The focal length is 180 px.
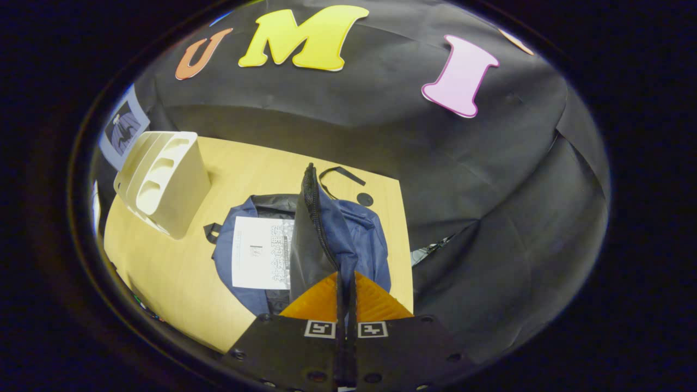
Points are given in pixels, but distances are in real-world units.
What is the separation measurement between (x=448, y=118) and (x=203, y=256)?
2.434 feet

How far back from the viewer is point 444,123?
38.1 centimetres

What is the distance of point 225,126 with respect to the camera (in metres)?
0.50

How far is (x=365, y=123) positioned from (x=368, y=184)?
0.791 ft

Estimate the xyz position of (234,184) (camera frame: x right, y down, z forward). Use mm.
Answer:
(-322, -96, 459)

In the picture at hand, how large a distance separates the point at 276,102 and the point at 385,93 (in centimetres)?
31.1

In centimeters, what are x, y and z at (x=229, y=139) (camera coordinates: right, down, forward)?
(-45.7, -34.0, 56.0)

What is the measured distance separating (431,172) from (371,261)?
404 millimetres

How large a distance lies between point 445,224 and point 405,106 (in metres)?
0.61

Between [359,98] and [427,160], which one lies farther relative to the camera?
[427,160]

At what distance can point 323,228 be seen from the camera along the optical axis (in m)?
0.15

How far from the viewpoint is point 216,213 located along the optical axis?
39.0cm

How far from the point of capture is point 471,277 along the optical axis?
586 mm

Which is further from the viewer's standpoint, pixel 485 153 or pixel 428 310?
pixel 428 310

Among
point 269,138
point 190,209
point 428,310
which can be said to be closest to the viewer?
point 190,209

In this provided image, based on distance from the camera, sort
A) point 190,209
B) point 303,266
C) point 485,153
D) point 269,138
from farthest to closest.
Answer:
point 269,138, point 485,153, point 190,209, point 303,266

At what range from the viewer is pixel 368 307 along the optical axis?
3.68 inches

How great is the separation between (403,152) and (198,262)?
67.2 cm

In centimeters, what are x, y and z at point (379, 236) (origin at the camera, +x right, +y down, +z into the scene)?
(9.0, 6.3, 42.3)

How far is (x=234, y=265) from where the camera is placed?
0.31m

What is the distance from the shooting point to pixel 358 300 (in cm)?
10.2

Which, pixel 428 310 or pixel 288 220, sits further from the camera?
pixel 428 310

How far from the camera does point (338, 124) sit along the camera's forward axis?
464mm
